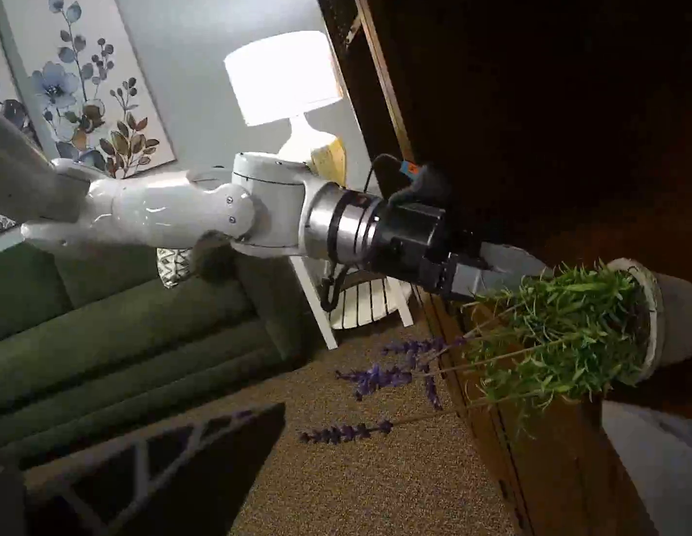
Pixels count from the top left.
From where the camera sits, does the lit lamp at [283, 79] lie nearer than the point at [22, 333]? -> yes
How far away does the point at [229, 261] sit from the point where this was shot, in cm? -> Roughly 215.2 cm from the viewpoint.
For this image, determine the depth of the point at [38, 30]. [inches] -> Maybe 100.1 in.
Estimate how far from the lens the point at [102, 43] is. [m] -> Approximately 2.619 m.
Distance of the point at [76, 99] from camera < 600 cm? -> yes
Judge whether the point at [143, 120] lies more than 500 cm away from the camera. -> no
